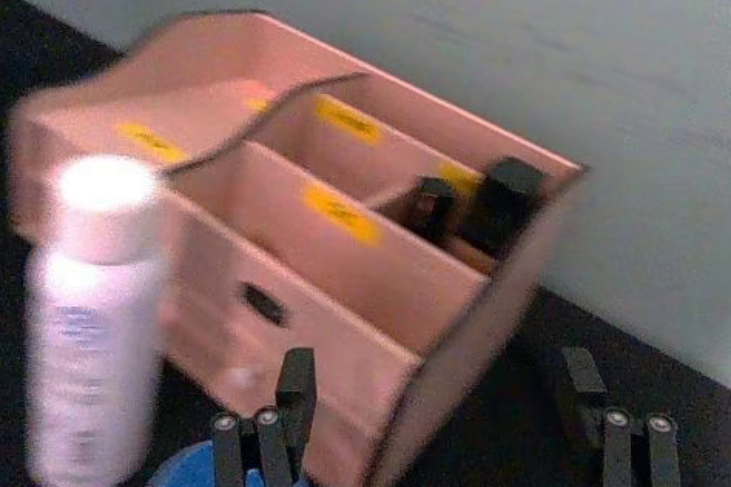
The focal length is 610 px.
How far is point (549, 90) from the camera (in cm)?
45.9
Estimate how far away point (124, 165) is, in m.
0.210
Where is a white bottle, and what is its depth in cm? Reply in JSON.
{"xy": [96, 281], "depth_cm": 20.5}
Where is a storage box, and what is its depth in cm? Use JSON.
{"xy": [247, 150], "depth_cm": 34.6}
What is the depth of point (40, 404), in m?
0.235
